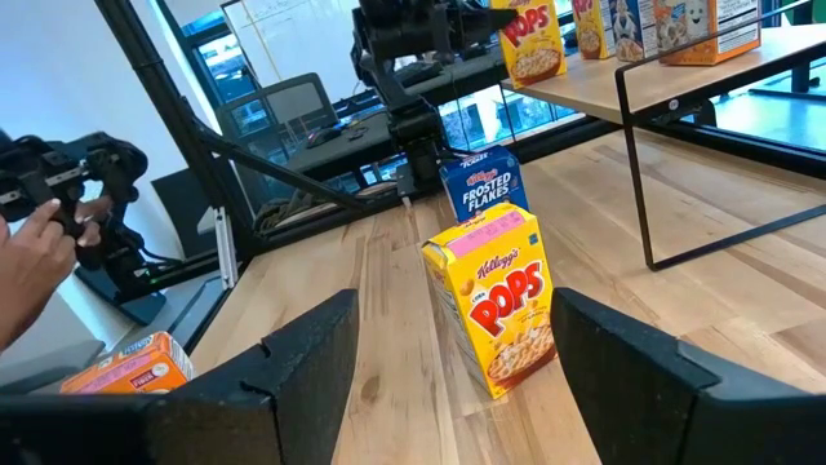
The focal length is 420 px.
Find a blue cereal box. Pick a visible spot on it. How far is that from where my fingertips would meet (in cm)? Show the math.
Where the fingertips would meet: at (461, 305), depth: about 10.9 cm
Blue cereal box: at (480, 178), depth: about 41.7 cm
Forward = object depth - fingertip depth = 41.7 - 10.9 = 30.8 cm
Right of the fingertips: about 4.9 cm
Down from the fingertips: about -7.3 cm
Straight-line distance = sqrt(forward^2 + right^2 + down^2) = sqrt(30.8^2 + 4.9^2 + (-7.3)^2) = 32.0 cm
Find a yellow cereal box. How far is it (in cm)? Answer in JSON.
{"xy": [488, 273], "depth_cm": 27.5}
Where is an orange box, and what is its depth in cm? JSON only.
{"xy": [150, 367], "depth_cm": 27.8}
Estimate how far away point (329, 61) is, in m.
3.176
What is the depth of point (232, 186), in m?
0.751
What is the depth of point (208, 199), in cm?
73.8
